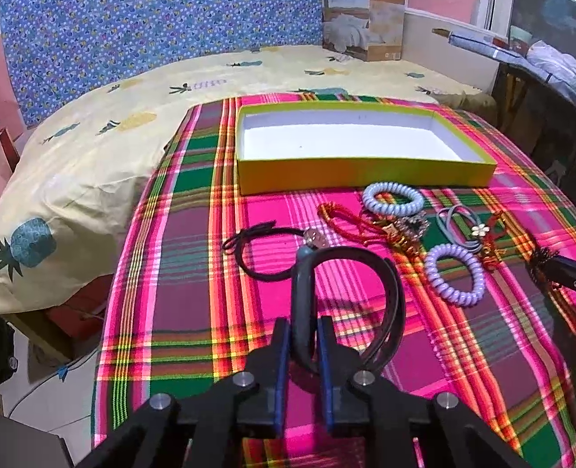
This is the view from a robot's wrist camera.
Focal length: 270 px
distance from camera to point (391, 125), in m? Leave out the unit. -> 0.349
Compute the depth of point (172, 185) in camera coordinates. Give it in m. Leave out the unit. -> 0.246
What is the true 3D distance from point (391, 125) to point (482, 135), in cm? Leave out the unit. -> 20.6
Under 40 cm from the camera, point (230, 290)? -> Yes
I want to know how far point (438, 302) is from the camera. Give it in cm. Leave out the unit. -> 15.7
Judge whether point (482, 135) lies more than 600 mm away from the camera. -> No
